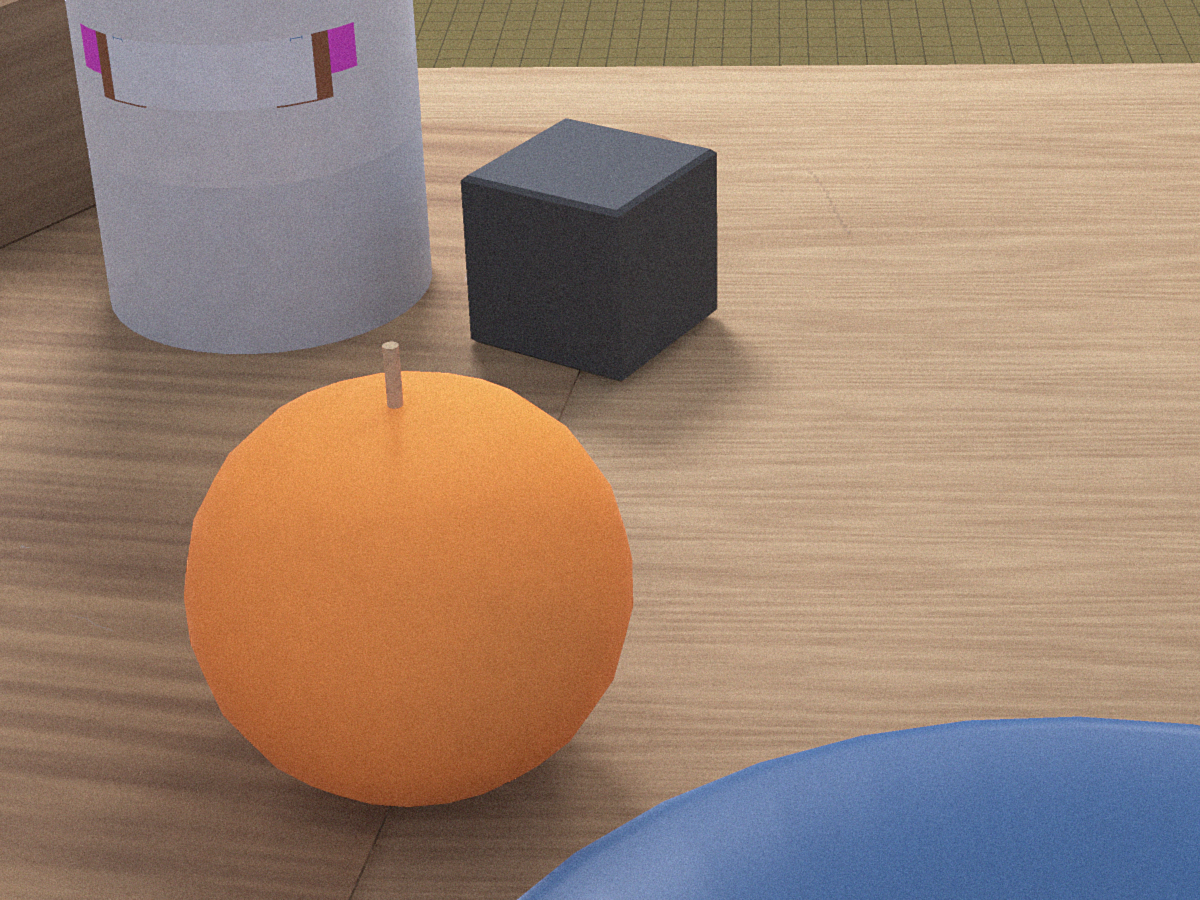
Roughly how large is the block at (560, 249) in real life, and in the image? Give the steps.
Physical size: about 5.7 cm
Edges: (465, 251), (716, 248)
Size in the image = sqrt((716 - 465)^2 + (251 - 248)^2) = 251 px
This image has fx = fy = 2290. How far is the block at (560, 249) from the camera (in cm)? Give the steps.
Depth = focal length * physical size / size in the image = 2290 * 5.7 / 251 = 52.0 cm
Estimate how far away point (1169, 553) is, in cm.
42.9
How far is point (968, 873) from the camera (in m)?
0.334
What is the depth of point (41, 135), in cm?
56.3
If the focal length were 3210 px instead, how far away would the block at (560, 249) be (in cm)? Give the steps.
Depth = focal length * physical size / size in the image = 3210 * 5.7 / 251 = 72.9 cm
